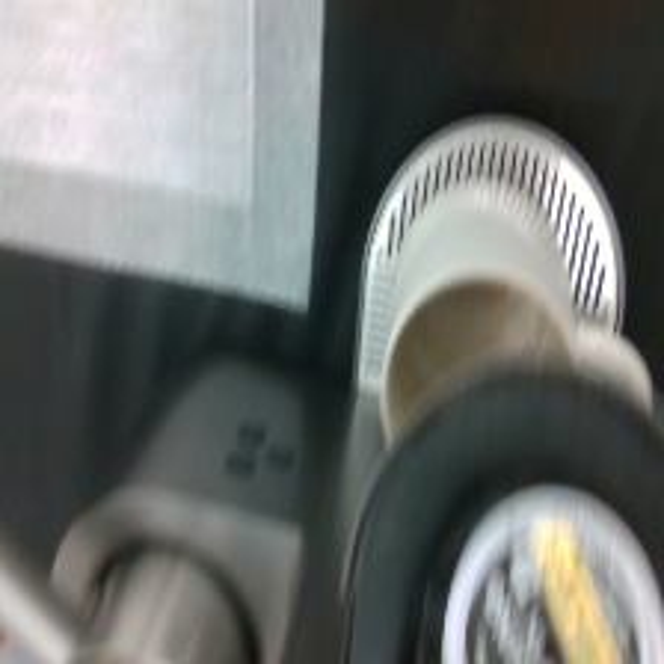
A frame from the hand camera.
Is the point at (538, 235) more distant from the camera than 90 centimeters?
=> No
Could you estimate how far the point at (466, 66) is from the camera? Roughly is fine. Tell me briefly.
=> Depth: 41 centimeters.
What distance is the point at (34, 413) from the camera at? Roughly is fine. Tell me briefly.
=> 53 centimeters.
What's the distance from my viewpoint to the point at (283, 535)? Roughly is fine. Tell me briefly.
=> Roughly 36 centimeters from the viewpoint.
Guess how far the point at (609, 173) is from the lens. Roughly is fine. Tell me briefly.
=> Roughly 41 centimeters from the viewpoint.
